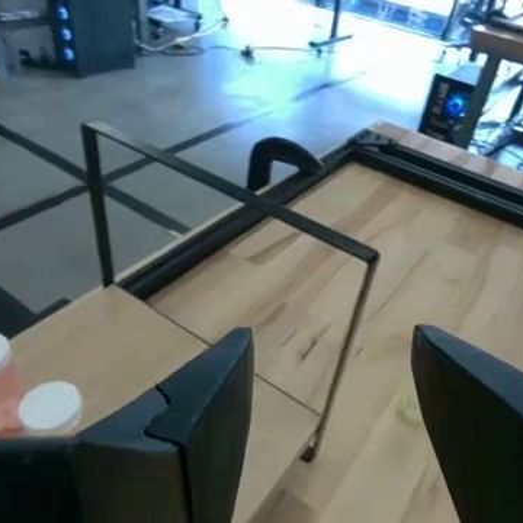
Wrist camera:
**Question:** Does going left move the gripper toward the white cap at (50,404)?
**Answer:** yes

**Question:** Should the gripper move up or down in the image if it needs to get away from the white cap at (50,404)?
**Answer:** up

